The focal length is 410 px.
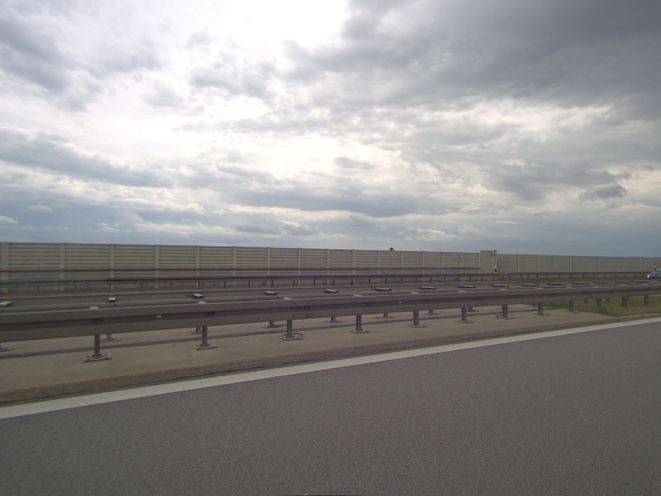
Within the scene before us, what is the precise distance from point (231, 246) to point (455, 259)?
57.4 feet

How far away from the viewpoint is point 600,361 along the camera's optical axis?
561 centimetres

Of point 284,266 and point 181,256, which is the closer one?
point 181,256

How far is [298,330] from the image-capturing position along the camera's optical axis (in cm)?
661

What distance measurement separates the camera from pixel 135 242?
65.4ft

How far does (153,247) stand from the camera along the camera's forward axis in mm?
20386

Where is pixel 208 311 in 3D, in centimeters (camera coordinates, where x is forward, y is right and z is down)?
(544, -165, 82)

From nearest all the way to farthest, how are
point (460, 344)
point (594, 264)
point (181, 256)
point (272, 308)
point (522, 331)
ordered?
point (272, 308), point (460, 344), point (522, 331), point (181, 256), point (594, 264)

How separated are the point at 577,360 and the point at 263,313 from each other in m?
4.46

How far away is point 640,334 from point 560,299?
4019 millimetres

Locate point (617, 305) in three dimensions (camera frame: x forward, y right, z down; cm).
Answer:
(1077, 755, 145)

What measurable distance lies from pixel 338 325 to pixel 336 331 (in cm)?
52

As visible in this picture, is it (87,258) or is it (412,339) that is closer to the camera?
(412,339)

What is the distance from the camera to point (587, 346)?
6.50 meters

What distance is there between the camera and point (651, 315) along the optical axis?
9987 millimetres

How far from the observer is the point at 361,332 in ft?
21.7

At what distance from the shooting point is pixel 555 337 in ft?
23.5

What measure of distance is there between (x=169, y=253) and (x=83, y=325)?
17036 millimetres

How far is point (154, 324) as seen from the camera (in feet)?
16.9

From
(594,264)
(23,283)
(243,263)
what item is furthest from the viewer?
(594,264)

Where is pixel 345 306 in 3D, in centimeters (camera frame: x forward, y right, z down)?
(658, 25, 91)

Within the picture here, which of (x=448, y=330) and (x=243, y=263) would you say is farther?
(x=243, y=263)

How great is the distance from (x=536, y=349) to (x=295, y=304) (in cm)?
374
